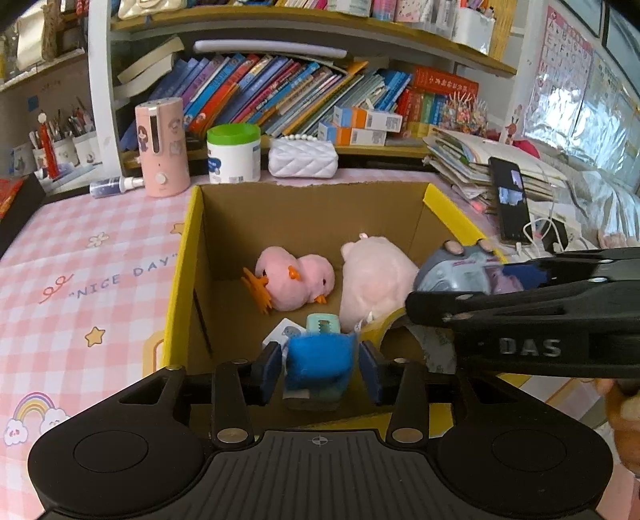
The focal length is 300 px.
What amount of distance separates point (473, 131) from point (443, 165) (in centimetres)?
20.1

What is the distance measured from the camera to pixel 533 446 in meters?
0.05

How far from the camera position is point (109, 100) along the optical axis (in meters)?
0.36

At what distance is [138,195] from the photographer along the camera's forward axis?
0.46 m

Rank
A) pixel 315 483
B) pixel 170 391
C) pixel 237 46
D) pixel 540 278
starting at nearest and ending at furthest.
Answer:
pixel 315 483
pixel 170 391
pixel 540 278
pixel 237 46

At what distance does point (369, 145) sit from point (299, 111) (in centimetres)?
17.4

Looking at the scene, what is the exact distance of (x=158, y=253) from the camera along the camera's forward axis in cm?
35.0

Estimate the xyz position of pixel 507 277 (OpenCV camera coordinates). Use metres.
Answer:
(0.115, 0.001, 0.160)

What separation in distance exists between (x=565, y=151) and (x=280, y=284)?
5.712 ft

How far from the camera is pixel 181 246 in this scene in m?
0.18

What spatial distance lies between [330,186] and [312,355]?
0.19 meters

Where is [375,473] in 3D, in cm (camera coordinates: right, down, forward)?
(1.0, 3.8, 4.8)

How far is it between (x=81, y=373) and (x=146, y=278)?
0.460 ft

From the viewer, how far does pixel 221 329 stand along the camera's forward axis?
27.5 cm

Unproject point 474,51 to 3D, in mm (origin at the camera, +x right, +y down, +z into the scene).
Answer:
(353, -523, 479)

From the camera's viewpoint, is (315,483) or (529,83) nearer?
(315,483)

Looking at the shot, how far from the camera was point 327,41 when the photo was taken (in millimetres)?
521

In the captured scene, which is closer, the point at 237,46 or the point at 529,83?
the point at 237,46

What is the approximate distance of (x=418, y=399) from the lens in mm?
75

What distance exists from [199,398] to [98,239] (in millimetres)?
409

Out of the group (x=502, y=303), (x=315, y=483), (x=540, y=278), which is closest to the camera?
(x=315, y=483)

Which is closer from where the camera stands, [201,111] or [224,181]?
[224,181]

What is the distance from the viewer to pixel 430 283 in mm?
157
